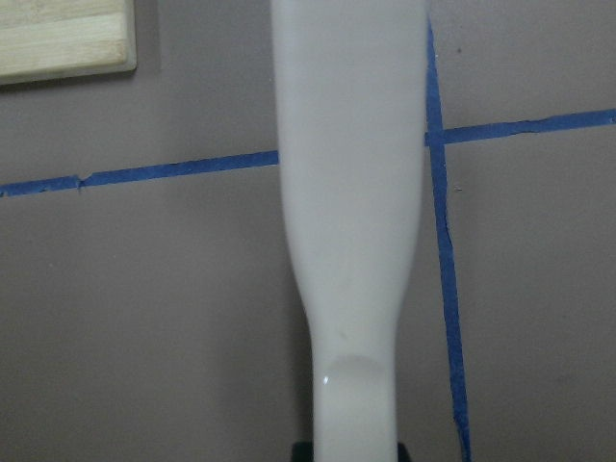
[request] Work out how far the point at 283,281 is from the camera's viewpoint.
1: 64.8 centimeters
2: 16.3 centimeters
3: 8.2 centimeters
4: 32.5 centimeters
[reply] 4
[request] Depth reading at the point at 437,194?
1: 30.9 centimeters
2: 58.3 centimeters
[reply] 1
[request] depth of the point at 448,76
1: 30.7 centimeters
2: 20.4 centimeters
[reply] 1
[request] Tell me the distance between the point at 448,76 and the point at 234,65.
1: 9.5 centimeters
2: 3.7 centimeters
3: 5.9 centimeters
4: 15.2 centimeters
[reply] 4
